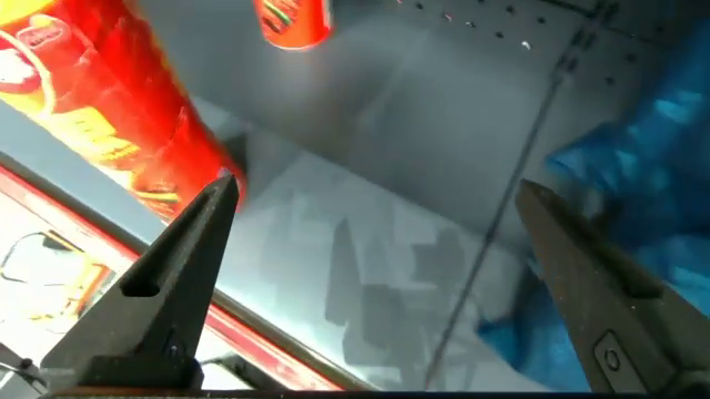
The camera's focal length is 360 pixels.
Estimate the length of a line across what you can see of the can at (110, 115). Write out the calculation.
Physical size ≈ 5.9 cm
Edge pixels: (81, 156), (159, 50)
Apparent size = √((159 − 81)² + (156 − 50)²) = 132 px
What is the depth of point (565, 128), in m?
0.31
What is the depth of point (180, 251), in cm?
8.8
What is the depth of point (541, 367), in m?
0.21
